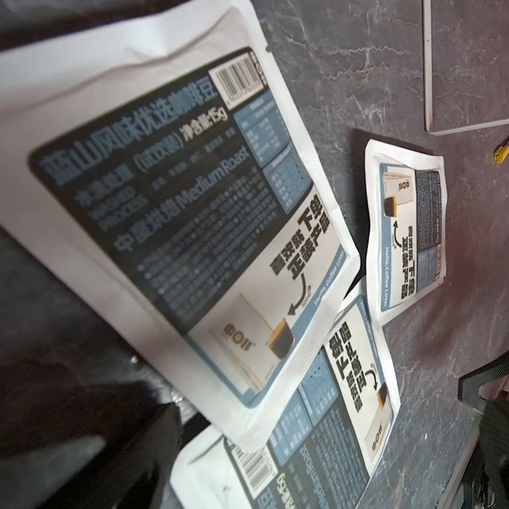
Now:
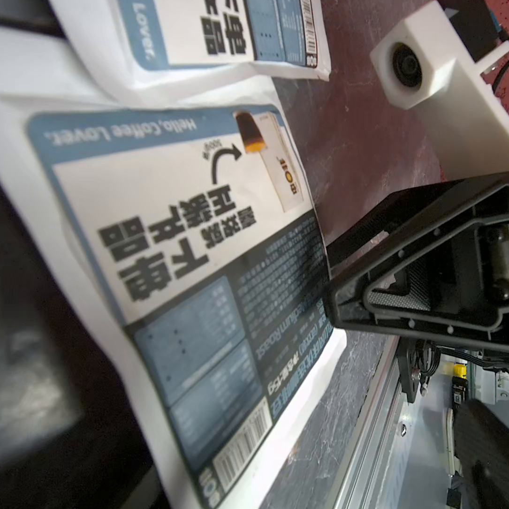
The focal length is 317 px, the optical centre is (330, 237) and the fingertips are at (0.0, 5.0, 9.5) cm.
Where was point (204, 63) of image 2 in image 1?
[398, 303]
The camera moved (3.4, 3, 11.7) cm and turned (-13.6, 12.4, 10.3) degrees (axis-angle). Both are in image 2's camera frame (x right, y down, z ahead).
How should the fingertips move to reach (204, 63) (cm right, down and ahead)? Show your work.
Match in image 1: (398, 303)
Lens distortion: small, but non-square pixels can throw off triangulation
Estimated depth ~ 8.4 cm
Right of the camera ~ -3.3 cm
Down from the camera ~ -4.3 cm
From the fingertips = (right, down, depth) - fingertips = (-3.3, -4.3, 8.4) - (0.0, 5.0, 9.5) = (-3.3, -9.3, -1.1) cm
Would closing now pinch that exact spot? no
